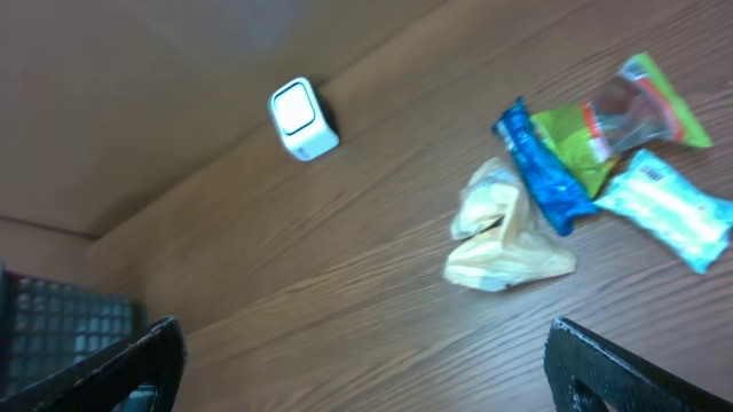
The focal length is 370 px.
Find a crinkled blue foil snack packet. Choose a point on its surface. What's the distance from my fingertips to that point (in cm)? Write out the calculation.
Where the fingertips would meet: at (362, 340), depth ≈ 9.5 cm
Crinkled blue foil snack packet: at (538, 166), depth ≈ 46.6 cm
Forward = object depth - fingertip depth = 46.6 - 9.5 = 37.1 cm
Right of the fingertips ≈ 22.1 cm
Down from the fingertips ≈ -8.2 cm
Straight-line distance = √(forward² + right² + down²) = √(37.1² + 22.1² + (-8.2)²) = 44.0 cm
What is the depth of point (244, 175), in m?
0.803
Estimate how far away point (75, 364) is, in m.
0.643
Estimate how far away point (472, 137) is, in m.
0.563
